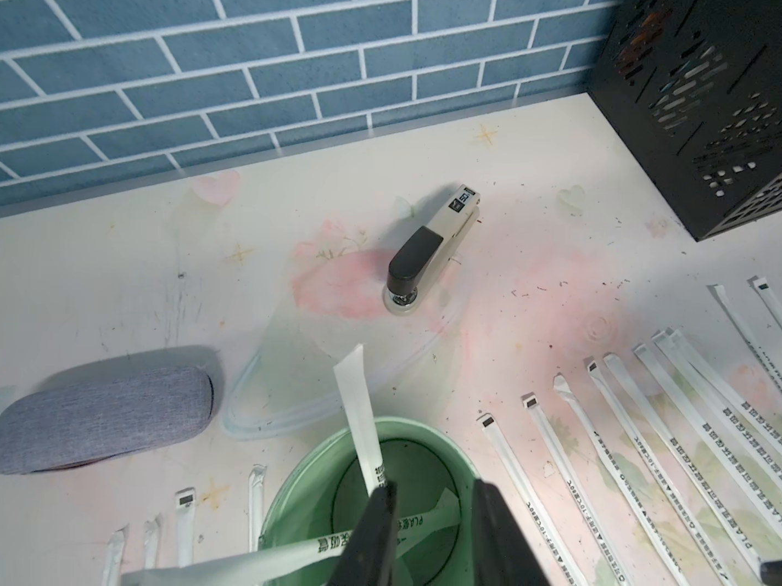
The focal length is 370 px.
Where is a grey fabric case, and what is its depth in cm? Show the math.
Location: (77, 424)
Endpoints: (91, 384), (106, 458)
Size in the image = sqrt((106 - 91)**2 + (458 - 384)**2) = 76 px
True size ~ 5.7 cm
Depth = focal length * true size / size in the image = 370 * 5.7 / 76 = 27.8 cm
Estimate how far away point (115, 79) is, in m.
0.358
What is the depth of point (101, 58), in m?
0.339
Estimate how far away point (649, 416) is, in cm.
34.4
